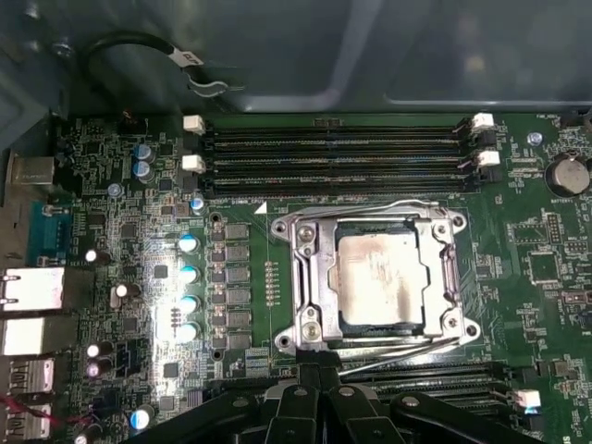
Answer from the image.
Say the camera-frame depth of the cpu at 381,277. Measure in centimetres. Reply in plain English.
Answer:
The range from the camera to the cpu at 381,277 is 18.0cm.
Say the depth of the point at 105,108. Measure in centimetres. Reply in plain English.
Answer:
The range from the camera to the point at 105,108 is 18.8cm.
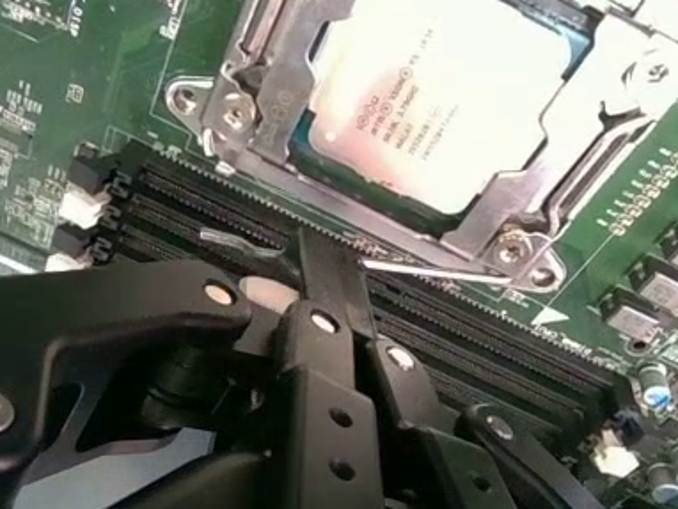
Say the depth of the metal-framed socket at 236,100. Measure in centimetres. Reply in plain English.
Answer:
The range from the camera to the metal-framed socket at 236,100 is 15.6cm.
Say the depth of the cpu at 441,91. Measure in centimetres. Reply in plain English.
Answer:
The range from the camera to the cpu at 441,91 is 14.7cm.
